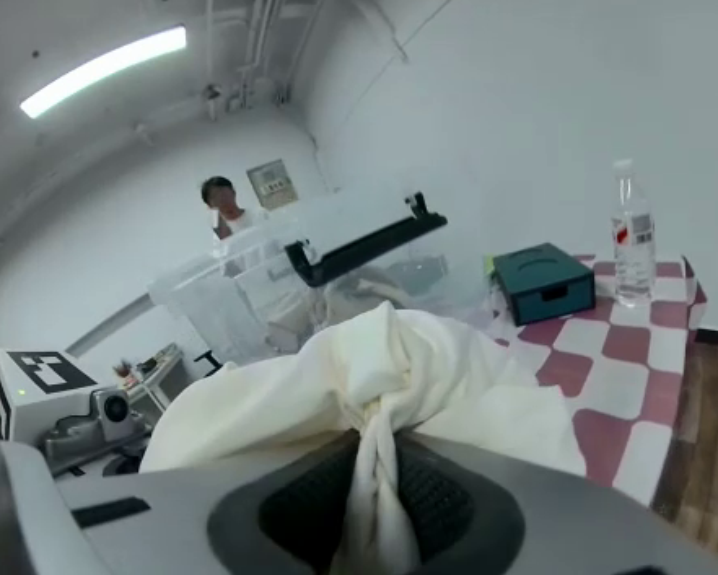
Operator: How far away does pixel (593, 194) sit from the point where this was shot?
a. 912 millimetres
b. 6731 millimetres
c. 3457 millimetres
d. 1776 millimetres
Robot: a
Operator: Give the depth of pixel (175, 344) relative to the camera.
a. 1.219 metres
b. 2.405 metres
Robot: b
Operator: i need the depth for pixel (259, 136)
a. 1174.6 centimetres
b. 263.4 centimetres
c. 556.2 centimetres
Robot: b
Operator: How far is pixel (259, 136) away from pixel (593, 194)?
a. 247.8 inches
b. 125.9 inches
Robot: b
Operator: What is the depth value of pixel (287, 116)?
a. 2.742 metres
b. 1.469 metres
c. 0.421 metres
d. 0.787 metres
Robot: a
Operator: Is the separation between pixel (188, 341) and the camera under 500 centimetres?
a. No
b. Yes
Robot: b
